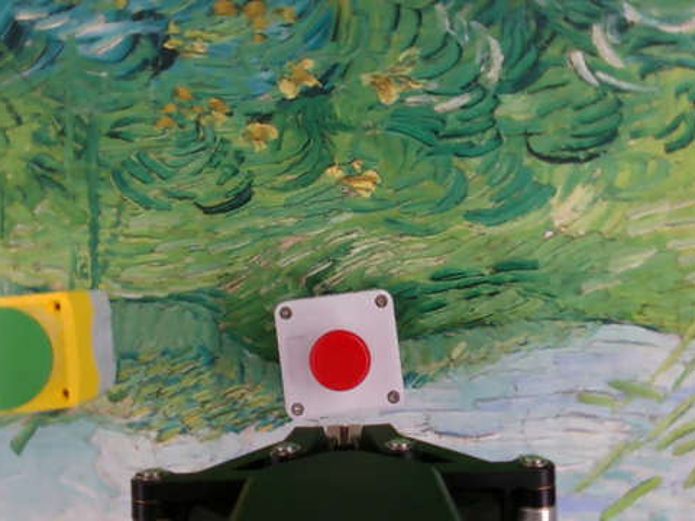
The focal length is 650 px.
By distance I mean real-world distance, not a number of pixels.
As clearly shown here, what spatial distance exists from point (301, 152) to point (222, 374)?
0.546 ft

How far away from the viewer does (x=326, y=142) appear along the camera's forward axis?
464mm

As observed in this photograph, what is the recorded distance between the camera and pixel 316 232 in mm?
463

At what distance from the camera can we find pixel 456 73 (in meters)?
0.465

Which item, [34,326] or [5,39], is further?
[5,39]

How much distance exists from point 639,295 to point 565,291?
5.2 centimetres

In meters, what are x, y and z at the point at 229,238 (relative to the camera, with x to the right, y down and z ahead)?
(-0.084, -0.016, 0.463)

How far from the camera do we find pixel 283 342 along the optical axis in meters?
0.395

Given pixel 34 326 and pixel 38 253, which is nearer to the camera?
pixel 34 326

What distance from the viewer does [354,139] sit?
46.4 centimetres

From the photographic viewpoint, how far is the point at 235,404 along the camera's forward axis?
461 mm

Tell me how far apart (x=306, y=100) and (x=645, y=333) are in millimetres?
290

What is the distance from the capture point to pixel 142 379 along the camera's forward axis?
46.1 cm

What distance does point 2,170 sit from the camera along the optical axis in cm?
46.2

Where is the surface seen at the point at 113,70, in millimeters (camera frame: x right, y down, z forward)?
(-164, -134, 463)

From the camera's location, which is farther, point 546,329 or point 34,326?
point 546,329

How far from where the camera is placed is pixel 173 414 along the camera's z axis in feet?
1.510

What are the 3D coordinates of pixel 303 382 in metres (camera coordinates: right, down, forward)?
(-0.027, 0.074, 0.393)

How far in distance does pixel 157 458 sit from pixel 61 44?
29.8cm

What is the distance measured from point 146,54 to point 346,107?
14.5 centimetres

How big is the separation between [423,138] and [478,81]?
5.6cm
